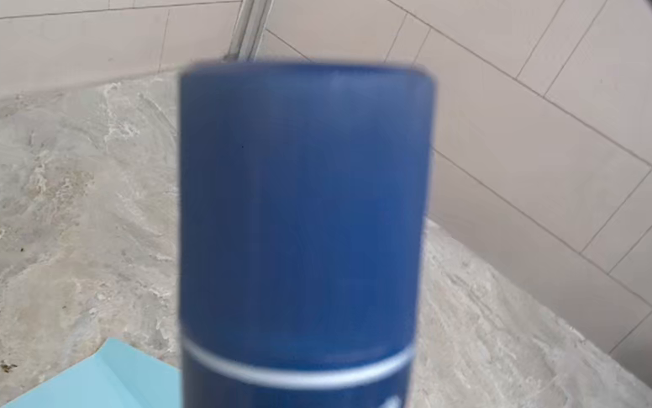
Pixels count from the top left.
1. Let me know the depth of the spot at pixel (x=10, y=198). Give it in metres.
About 0.483 m from the camera.
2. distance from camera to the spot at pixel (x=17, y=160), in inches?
It's 20.5 in away.
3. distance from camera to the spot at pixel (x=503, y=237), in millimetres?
It's 770 mm away.
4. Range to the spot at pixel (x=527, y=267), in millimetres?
763 mm or so.
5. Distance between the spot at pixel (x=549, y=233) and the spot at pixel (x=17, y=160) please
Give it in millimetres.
I get 621 mm.
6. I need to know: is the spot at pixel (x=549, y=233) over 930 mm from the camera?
No
